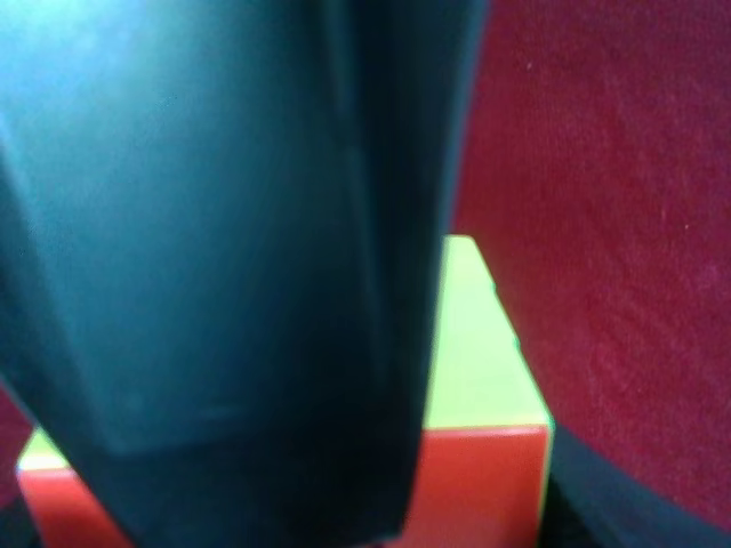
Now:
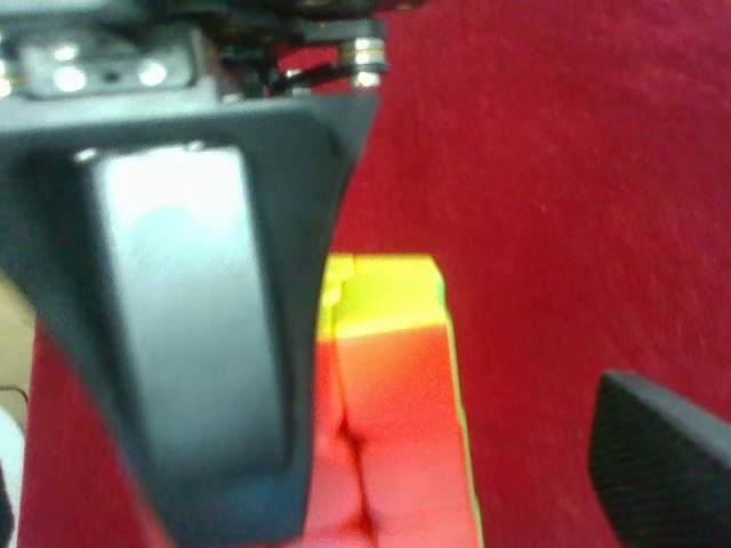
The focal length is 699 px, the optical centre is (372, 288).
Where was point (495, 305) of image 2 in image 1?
[464, 175]
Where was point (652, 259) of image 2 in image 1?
[643, 134]
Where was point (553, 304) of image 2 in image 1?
[529, 177]
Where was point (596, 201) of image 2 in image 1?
[588, 63]
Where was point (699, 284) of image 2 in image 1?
[690, 166]
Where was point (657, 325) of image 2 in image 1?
[640, 208]
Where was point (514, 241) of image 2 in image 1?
[492, 103]
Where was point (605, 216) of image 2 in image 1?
[597, 81]
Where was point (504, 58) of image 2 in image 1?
out of view
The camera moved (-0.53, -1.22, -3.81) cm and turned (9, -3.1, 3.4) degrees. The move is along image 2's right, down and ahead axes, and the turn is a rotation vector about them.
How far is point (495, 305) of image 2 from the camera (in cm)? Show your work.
In image 1: (464, 175)
Lens distortion: small
With the camera's turn undone = (464, 175) rotated by (-9, 3.1, -3.4) degrees = (498, 279)
Parallax in y = 279 − 305 = -26 px
Pixels from centre = 279 − 288 = -9 px
Depth = (focal length × move down − pixels from centre × move ahead) / parallax = (699 × (-1.22) − (-9) × (-3.81)) / (-26) = (-852.78 − 34.29) / (-26) = -887.07 / (-26) = 34.1 cm
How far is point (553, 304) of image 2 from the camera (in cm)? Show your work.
In image 1: (529, 177)
Lens distortion: small
With the camera's turn undone = (529, 177) rotated by (-9, 3.1, -3.4) degrees = (563, 277)
Parallax in y = 277 − 304 = -27 px
Pixels from centre = 277 − 288 = -11 px
Depth = (focal length × move down − pixels from centre × move ahead) / parallax = (699 × (-1.22) − (-11) × (-3.81)) / (-27) = (-852.78 − 41.91) / (-27) = -894.69 / (-27) = 33.1 cm
